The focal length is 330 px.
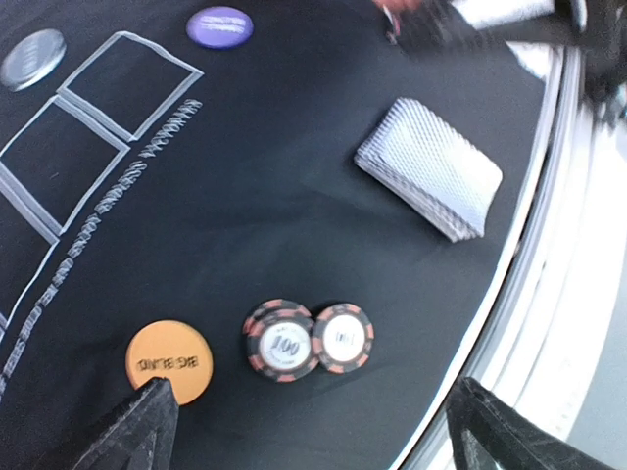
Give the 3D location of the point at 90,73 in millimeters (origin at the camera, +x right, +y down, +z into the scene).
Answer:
(-171, -122, 201)

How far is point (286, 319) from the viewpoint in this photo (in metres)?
0.176

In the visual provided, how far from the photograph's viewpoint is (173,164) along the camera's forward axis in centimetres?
19.5

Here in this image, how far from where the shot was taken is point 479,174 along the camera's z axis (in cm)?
20.8

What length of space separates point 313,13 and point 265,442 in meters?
0.321

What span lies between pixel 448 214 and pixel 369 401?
0.123 m

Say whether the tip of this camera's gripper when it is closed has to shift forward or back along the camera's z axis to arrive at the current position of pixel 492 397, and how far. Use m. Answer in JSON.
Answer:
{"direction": "back", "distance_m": 0.019}

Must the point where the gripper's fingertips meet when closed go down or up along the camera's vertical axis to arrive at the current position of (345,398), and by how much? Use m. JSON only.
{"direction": "down", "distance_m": 0.046}

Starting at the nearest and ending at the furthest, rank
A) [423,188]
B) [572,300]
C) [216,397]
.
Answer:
1. [216,397]
2. [423,188]
3. [572,300]

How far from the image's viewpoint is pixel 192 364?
166mm

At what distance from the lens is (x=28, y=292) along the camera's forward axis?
158mm

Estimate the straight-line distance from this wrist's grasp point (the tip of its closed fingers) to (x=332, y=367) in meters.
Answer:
0.083

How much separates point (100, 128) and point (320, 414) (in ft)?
0.766

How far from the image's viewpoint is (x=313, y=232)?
0.200 metres

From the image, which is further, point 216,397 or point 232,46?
point 232,46

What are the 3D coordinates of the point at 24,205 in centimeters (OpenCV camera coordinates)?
(-19.6, -1.8, 17.0)

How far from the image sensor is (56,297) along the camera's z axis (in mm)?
162

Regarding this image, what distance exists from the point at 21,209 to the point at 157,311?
12.7 cm

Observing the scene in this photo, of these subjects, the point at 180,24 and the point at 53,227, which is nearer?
the point at 53,227

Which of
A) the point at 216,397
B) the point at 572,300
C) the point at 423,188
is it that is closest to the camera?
the point at 216,397

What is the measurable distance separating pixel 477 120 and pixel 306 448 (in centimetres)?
27.4

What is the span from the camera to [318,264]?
0.195 m

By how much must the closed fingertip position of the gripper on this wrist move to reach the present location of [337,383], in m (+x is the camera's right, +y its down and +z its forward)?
(0.015, 0.037, 0.086)

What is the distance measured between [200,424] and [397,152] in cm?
19.7

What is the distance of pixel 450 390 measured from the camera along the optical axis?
19.0 centimetres

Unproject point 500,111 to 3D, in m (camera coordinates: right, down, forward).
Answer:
(0.172, -0.108, 0.256)
